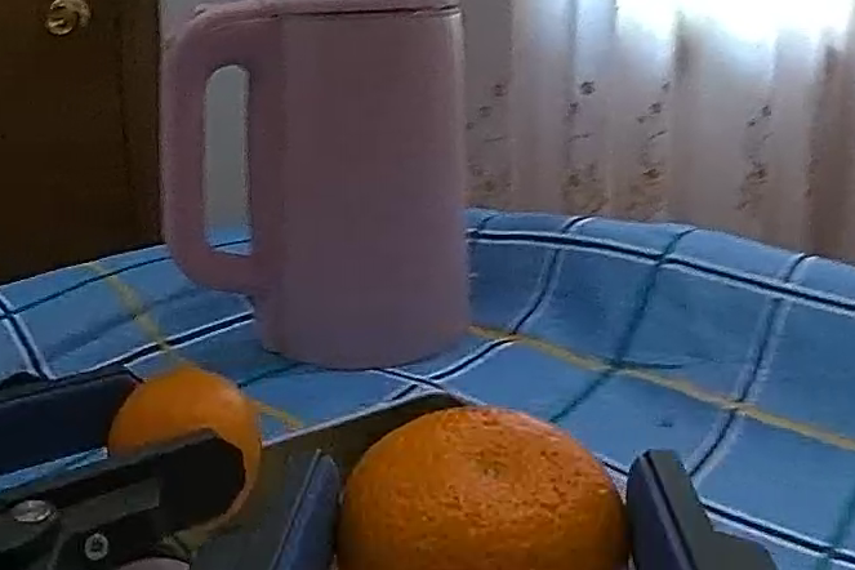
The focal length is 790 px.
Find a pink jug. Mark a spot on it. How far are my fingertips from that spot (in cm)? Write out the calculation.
Where the fingertips would meet: at (483, 482), depth: about 12.9 cm
Pink jug: at (356, 136), depth: about 42.7 cm
Forward = object depth - fingertip depth = 42.7 - 12.9 = 29.8 cm
Right of the fingertips: about -6.7 cm
Down from the fingertips: about -10.6 cm
Straight-line distance = sqrt(forward^2 + right^2 + down^2) = sqrt(29.8^2 + (-6.7)^2 + (-10.6)^2) = 32.3 cm
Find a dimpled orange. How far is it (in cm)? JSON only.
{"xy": [479, 519], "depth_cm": 10.6}
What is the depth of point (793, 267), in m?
0.438
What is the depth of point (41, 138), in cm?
97.9
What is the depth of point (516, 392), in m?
0.428
